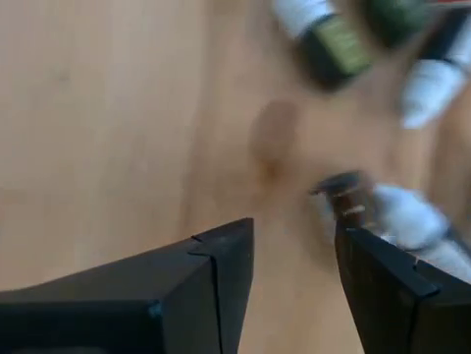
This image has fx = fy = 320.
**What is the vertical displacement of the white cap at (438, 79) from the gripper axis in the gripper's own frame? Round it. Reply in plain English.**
In the wrist camera image, the vertical offset of the white cap at (438, 79) from the gripper's pointing line is 0.05 metres up.

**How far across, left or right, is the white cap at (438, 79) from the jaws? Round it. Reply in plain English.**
With respect to the gripper tips, the lateral displacement of the white cap at (438, 79) is 0.05 metres right.

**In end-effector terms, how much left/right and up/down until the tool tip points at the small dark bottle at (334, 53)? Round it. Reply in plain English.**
To line the gripper up with the small dark bottle at (334, 53), it should move 0.01 metres right and 0.06 metres up.

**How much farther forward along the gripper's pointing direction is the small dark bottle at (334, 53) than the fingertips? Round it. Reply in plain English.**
The forward distance from the fingertips along the tool axis to the small dark bottle at (334, 53) is 0.03 metres.

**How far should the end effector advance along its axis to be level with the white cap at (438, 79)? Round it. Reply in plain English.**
Counting only the direction the gripper points, the white cap at (438, 79) is ahead of the jaw tips by 0.03 metres.

